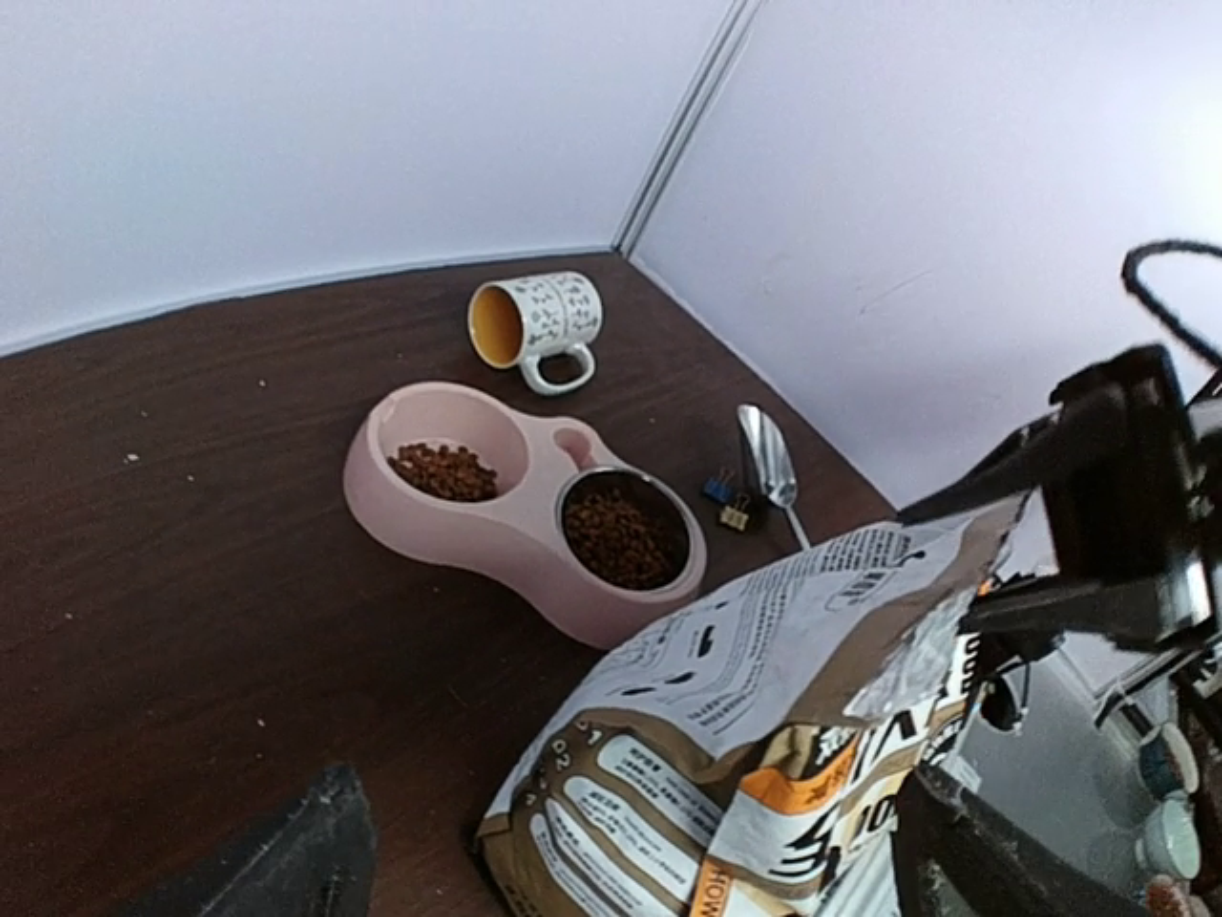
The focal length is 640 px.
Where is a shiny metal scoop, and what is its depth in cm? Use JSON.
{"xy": [770, 476], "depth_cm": 64.6}
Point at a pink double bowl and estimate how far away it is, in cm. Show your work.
Pixel: (548, 459)
Edges: (363, 426), (698, 588)
Span in pixels = √((698 − 363)² + (588 − 426)²) = 372 px
True span ≈ 28.3 cm
Distance = focal length × true span / span in pixels = 640 × 28.3 / 372 = 48.7 cm
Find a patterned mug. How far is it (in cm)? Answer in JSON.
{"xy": [524, 319], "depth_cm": 59.0}
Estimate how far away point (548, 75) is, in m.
0.662
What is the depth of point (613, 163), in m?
0.859
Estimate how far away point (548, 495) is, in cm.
48.6
